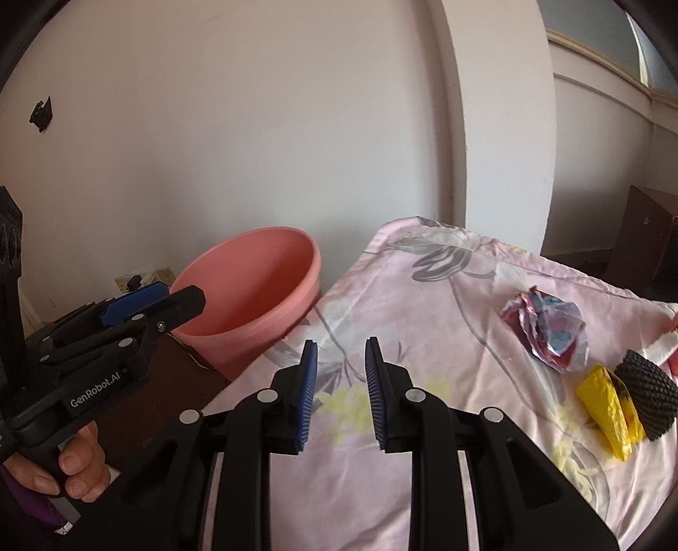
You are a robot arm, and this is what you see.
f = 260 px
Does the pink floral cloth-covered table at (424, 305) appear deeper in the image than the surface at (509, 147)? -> nope
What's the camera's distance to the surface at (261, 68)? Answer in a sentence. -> The surface at (261, 68) sits 45.5 centimeters from the camera.
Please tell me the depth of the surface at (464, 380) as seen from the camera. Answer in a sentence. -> The camera is separated from the surface at (464, 380) by 18.9 centimeters.
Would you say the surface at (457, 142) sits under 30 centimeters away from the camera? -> nope
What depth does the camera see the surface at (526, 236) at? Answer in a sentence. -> From the lens, the surface at (526, 236) is about 59.0 centimeters away.
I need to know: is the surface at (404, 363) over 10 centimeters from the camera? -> yep
